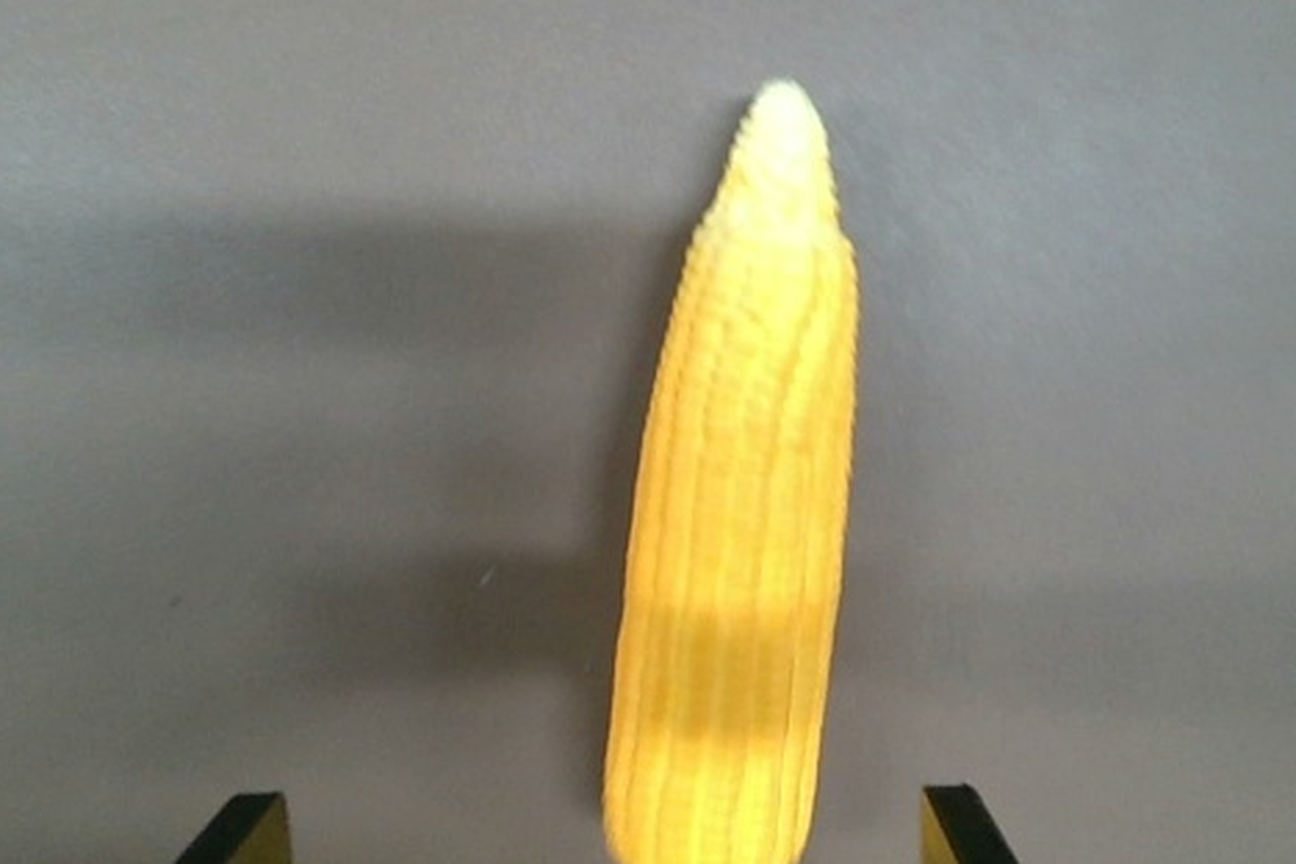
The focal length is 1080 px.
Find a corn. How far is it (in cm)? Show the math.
Position in the image: (743, 477)
Opposite edges: (629, 537), (841, 559)
Size in pixels = √((841 − 629)² + (559 − 537)²) = 213 px
Real size ≈ 4.4 cm
Depth = focal length × real size / size in pixels = 1080 × 4.4 / 213 = 22.3 cm
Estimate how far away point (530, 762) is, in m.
0.27
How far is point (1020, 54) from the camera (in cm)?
24.1
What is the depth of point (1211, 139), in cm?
24.3
